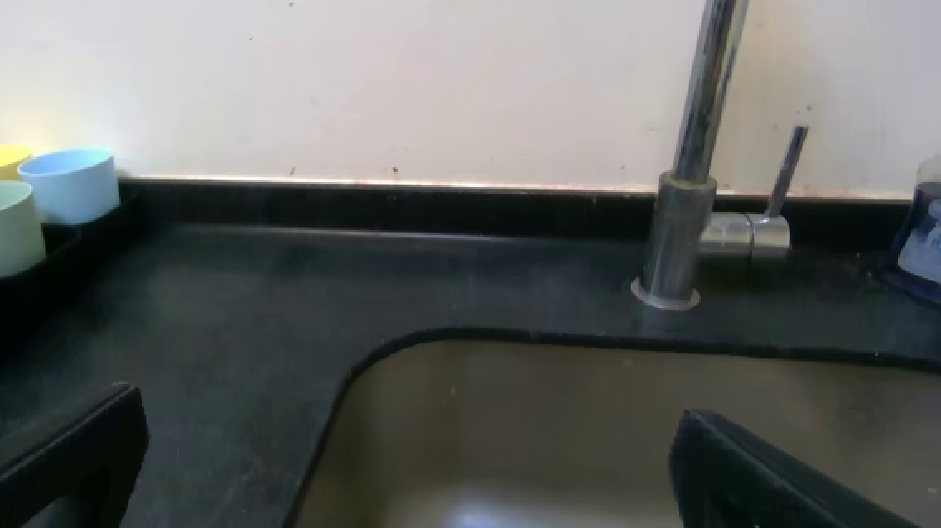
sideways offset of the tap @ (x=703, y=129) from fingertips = 197 millimeters right
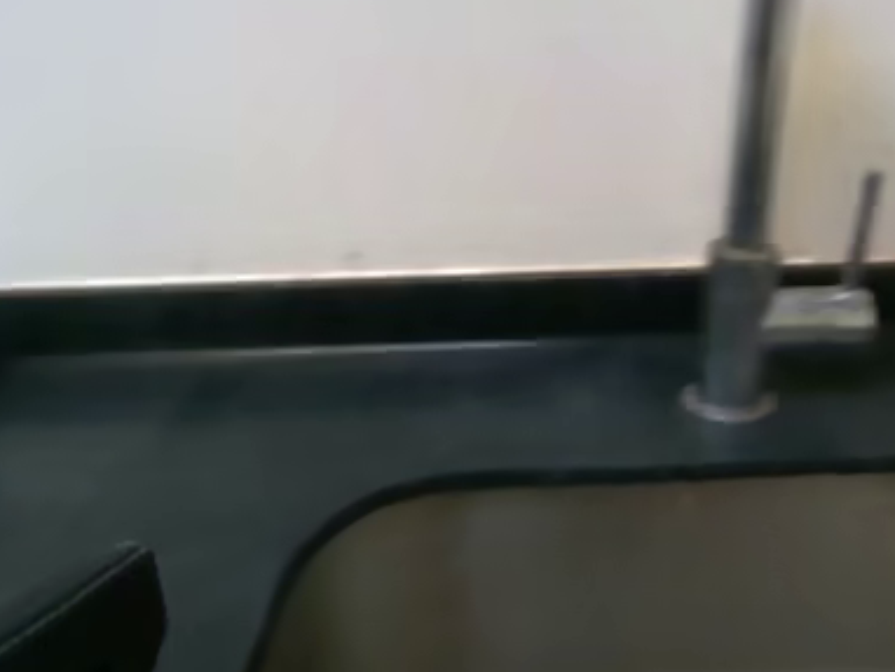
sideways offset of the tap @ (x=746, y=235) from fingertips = 108 millimeters right
